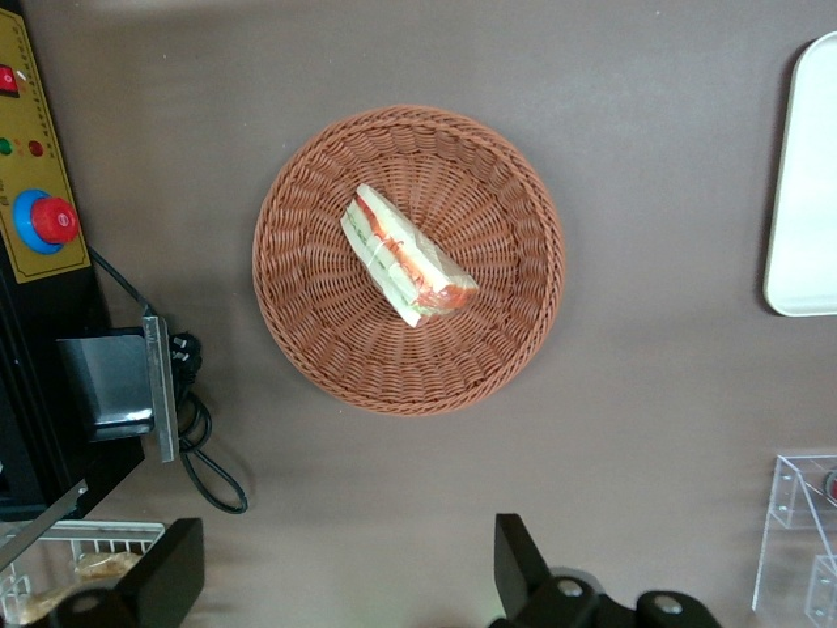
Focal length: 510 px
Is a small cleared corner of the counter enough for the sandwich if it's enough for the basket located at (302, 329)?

Yes.

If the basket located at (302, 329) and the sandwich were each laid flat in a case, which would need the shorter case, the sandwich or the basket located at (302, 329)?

The sandwich.

